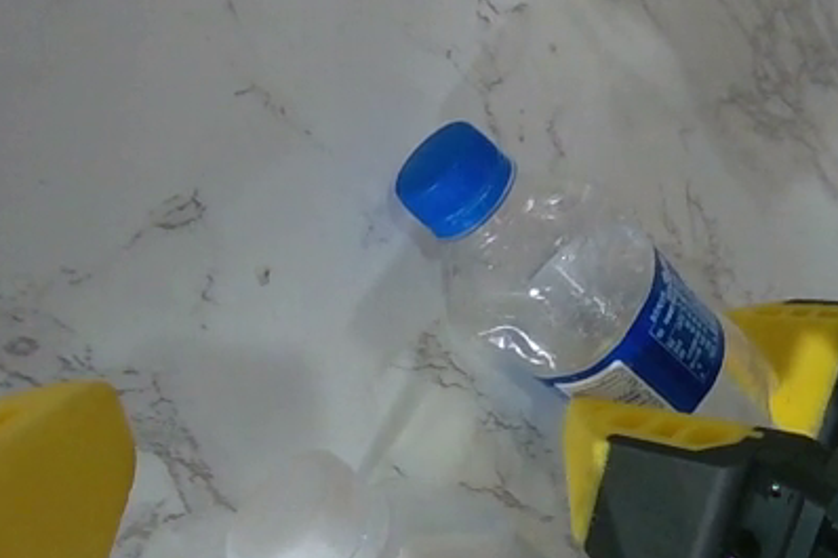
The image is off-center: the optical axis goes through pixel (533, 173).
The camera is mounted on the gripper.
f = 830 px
Give three numbers, x, y, z, in millimeters: the position of the blue label relative to the camera, with axes x right, y down, z forward. [40, 51, 244]
